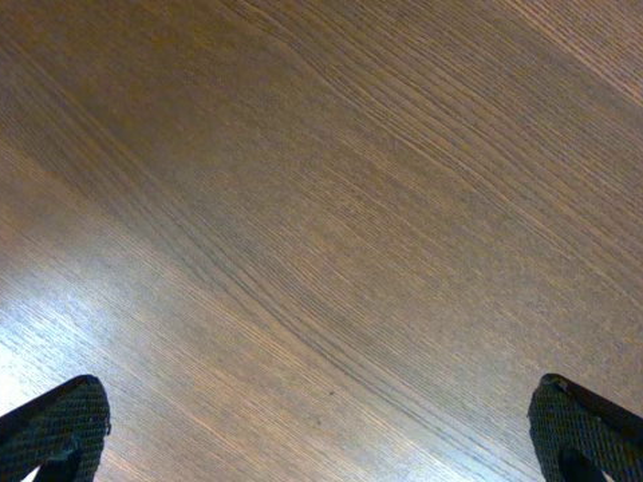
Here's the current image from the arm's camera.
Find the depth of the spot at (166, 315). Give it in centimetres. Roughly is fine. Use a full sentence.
Seen from the camera, the spot at (166, 315) lies at a depth of 34 centimetres.
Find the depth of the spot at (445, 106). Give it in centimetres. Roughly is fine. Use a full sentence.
Seen from the camera, the spot at (445, 106) lies at a depth of 29 centimetres.
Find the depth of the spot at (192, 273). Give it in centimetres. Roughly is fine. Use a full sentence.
Seen from the camera, the spot at (192, 273) lies at a depth of 33 centimetres.
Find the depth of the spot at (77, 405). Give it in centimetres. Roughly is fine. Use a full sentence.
Seen from the camera, the spot at (77, 405) lies at a depth of 8 centimetres.
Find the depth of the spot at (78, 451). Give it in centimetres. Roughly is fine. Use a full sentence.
Seen from the camera, the spot at (78, 451) lies at a depth of 8 centimetres.
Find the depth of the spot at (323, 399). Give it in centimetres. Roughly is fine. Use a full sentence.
Seen from the camera, the spot at (323, 399) lies at a depth of 33 centimetres.
